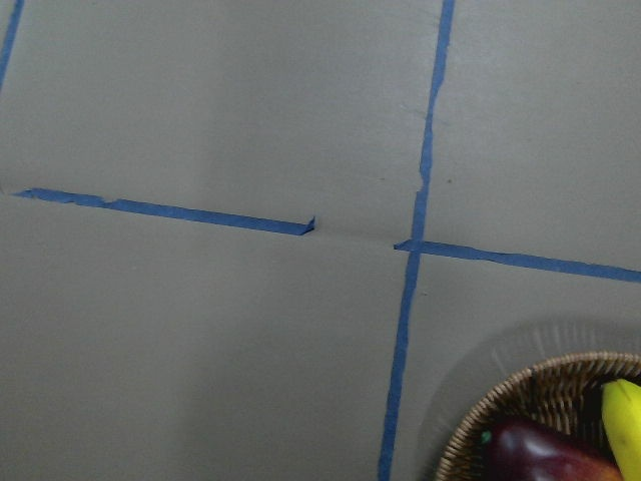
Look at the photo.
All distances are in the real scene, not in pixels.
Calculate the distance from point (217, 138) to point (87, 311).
18.2 cm
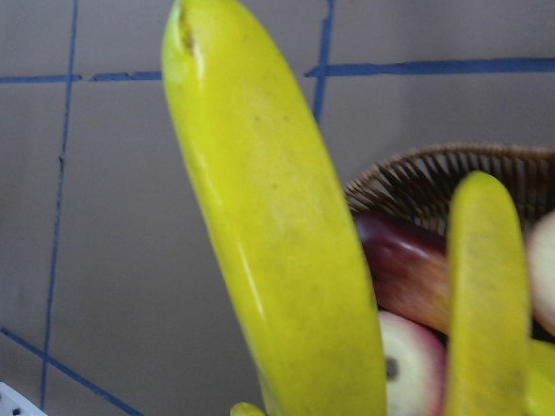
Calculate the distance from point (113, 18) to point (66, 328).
41.8 cm
